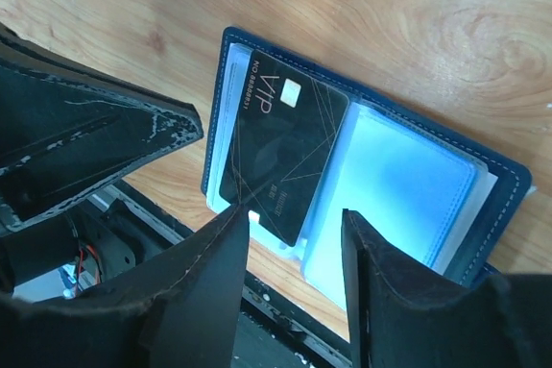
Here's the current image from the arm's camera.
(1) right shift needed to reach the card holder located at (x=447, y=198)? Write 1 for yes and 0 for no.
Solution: 1
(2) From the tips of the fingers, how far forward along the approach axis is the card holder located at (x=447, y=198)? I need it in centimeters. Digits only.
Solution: 0.6
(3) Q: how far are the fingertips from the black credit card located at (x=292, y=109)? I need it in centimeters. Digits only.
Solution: 5.9
